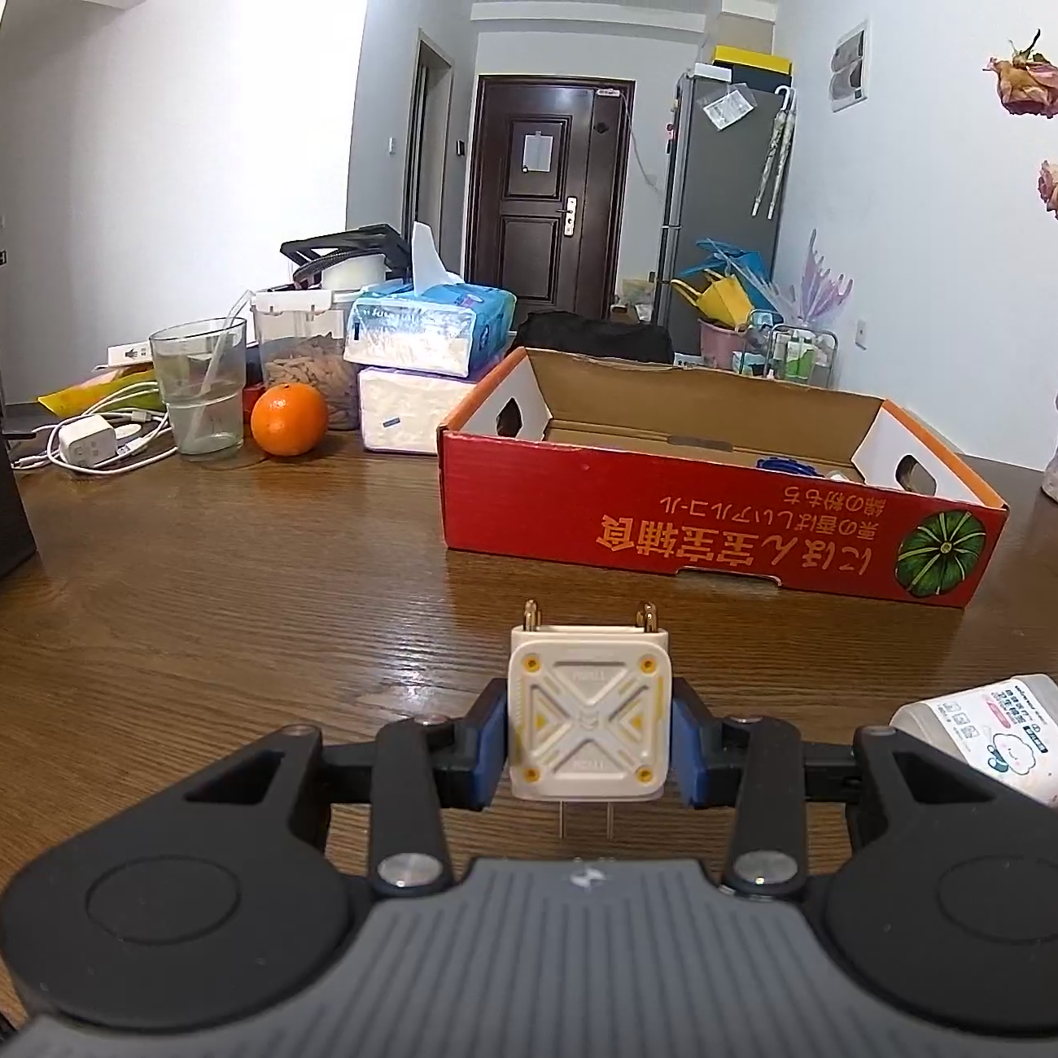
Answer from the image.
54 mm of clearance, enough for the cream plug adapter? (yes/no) yes
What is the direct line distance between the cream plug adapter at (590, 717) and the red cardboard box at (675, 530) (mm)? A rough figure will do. 207 mm
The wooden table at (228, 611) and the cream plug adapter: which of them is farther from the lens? the wooden table
